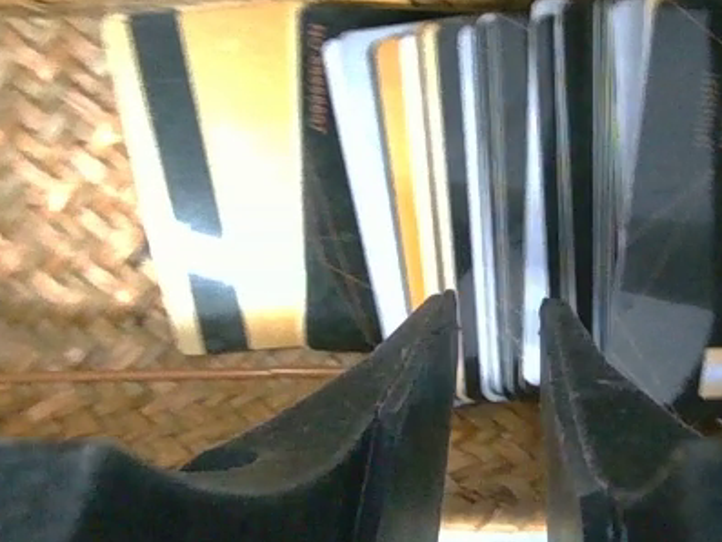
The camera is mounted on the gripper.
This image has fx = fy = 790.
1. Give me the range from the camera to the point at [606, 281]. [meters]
~0.160 meters.
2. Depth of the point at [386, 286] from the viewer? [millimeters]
~182 millimeters.
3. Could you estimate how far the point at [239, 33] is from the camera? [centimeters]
~19.0 centimeters.
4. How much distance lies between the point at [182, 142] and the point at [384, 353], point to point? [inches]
~4.3 inches.
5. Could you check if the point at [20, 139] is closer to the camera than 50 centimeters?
Yes.
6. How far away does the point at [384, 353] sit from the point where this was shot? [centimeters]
~11.4 centimeters.
